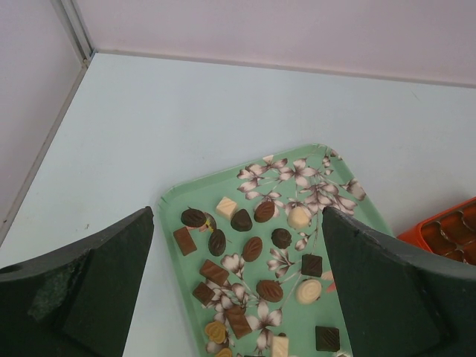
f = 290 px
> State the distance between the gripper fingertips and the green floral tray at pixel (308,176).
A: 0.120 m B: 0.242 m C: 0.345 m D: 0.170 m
C
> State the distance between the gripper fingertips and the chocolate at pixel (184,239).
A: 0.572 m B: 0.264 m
B
